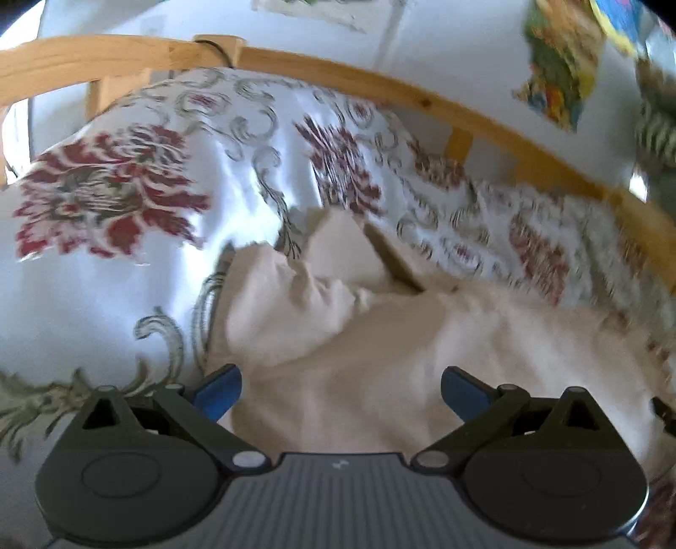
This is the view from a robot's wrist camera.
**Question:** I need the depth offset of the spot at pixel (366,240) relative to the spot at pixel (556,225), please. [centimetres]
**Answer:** -24.0 cm.

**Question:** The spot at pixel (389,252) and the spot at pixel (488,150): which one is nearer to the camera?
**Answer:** The spot at pixel (389,252).

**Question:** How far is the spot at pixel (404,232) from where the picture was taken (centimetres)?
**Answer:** 40.3 cm.

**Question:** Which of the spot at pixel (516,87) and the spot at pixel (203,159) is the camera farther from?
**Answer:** The spot at pixel (516,87).

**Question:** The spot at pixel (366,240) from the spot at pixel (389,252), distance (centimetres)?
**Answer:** 2.5 cm.

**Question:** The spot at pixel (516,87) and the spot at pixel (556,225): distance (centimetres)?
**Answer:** 35.5 cm.

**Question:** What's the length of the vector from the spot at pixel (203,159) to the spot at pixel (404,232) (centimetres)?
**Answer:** 26.4 cm.

